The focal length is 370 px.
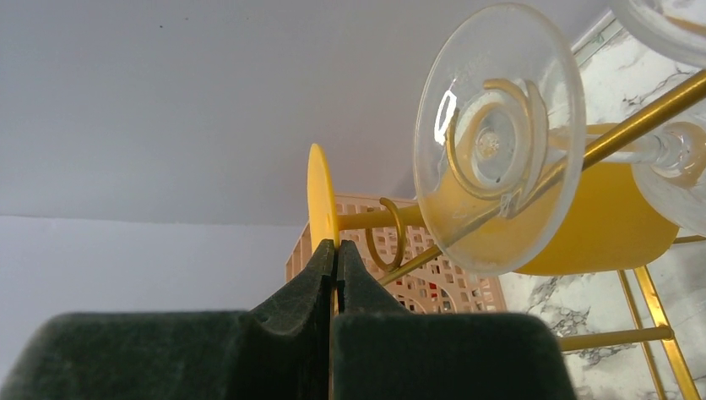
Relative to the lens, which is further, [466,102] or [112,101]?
[112,101]

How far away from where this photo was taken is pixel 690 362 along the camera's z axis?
32.9cm

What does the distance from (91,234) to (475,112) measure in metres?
0.922

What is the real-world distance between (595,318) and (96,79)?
0.664 m

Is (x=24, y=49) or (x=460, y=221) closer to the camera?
(x=460, y=221)

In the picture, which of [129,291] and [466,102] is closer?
[466,102]

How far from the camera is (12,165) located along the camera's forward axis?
596mm

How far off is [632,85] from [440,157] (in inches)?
16.48

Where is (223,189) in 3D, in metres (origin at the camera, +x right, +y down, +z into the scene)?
(-0.262, -0.022, 0.741)

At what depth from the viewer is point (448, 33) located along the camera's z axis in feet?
1.479

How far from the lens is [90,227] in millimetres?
797

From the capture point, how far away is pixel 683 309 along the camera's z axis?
1.104 feet

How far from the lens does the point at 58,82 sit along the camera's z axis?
45.2 cm

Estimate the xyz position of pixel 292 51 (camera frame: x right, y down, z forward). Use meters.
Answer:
(-0.074, -0.182, 0.448)

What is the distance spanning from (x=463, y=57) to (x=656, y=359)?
1.364 ft

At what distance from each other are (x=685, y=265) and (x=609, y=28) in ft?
0.929

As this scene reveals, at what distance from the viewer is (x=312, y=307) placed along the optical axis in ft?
0.268

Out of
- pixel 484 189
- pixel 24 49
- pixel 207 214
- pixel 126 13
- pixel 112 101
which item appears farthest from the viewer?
pixel 207 214

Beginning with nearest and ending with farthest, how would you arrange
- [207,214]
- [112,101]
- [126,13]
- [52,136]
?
[126,13] → [112,101] → [52,136] → [207,214]

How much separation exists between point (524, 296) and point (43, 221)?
0.944 metres

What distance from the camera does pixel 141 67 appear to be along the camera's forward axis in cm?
44.3

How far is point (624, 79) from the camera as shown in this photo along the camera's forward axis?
408mm

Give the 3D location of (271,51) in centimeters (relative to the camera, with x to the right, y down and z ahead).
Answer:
(-9.9, -18.0, 44.4)
